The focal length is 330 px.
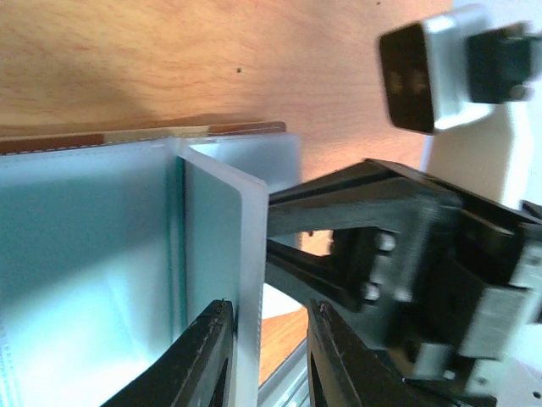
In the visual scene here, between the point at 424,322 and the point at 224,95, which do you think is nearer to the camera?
the point at 424,322

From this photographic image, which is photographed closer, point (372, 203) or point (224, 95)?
point (372, 203)

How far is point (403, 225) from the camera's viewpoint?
11.5 cm

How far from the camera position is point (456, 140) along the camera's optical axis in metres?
0.143

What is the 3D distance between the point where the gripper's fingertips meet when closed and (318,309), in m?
0.017

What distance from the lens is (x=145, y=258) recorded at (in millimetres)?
122

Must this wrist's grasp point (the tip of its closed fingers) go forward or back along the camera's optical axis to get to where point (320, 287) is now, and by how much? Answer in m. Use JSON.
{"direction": "forward", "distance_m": 0.037}

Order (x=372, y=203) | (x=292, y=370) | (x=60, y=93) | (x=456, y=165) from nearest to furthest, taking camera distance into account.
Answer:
(x=60, y=93) → (x=372, y=203) → (x=456, y=165) → (x=292, y=370)

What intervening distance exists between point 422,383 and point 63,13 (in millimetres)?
417

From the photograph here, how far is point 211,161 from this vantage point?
0.105 metres

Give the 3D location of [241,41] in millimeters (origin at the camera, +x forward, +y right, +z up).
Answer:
(147, -12, 71)

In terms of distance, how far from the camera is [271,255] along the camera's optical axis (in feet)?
0.442

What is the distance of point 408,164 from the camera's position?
503 mm

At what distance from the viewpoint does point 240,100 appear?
0.155 m

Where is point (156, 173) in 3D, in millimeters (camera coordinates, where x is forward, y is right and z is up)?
(118, -40, 10)

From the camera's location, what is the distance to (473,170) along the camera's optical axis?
0.134 m

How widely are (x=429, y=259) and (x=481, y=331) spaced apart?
27 mm

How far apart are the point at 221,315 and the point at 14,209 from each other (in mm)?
61

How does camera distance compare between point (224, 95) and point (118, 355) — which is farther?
point (224, 95)

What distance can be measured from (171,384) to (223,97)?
11.8cm

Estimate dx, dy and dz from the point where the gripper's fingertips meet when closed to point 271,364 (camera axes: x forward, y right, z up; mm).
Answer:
(156, 2, -90)

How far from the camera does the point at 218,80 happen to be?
14.0 centimetres

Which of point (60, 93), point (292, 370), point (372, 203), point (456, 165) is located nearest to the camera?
point (60, 93)

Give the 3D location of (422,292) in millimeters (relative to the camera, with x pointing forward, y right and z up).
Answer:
(122, 57, -34)

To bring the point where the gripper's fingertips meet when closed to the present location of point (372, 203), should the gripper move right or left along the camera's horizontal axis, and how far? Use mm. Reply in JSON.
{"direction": "right", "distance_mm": 36}

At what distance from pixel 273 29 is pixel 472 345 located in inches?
6.14

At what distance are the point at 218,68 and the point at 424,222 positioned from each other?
0.330ft
